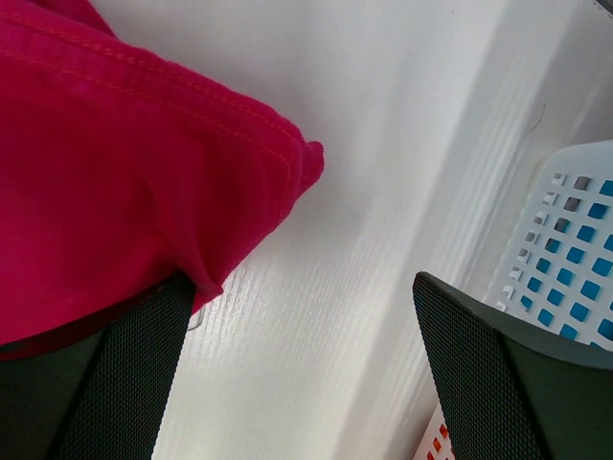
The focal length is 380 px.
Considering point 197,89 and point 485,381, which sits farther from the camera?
point 197,89

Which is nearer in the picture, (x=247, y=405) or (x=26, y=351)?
(x=26, y=351)

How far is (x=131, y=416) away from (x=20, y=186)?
8.4 cm

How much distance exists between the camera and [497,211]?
0.21m

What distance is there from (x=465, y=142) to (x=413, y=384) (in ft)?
0.49

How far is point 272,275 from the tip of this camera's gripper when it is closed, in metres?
0.03

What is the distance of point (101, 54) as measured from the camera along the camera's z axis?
11.2 centimetres

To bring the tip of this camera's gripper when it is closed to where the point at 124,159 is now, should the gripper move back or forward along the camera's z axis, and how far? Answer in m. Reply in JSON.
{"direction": "back", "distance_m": 0.023}

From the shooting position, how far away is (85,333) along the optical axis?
0.08 meters

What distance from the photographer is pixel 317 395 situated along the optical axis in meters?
0.21

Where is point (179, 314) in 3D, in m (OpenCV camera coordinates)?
(-0.045, 0.030, 0.130)

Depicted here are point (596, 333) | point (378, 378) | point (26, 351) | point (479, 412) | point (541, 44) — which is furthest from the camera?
point (378, 378)

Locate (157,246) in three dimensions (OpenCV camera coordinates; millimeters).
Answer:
(-54, 6, 134)

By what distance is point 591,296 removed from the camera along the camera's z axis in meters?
0.15

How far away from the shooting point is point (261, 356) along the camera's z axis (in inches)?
7.32

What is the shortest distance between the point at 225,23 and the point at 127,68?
0.04m

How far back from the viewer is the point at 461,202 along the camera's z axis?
19.7 cm

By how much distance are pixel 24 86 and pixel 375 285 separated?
0.539 ft

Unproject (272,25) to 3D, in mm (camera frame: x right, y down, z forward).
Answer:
(-13, -75, 137)

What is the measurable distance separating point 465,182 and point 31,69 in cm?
18.5

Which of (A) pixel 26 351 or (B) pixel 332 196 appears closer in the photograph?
(A) pixel 26 351

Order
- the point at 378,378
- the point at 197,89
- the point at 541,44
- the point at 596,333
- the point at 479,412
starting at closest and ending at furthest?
the point at 479,412 < the point at 197,89 < the point at 596,333 < the point at 541,44 < the point at 378,378

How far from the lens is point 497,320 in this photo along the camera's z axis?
9.2 cm

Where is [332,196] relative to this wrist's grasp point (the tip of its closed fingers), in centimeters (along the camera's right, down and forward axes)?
(1.4, -3.3, 2.0)

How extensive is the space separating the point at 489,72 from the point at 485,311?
0.13m

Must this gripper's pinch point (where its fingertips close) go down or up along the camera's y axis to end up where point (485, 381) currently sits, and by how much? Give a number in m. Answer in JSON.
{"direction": "down", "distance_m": 0.018}

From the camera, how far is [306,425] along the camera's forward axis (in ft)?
0.70
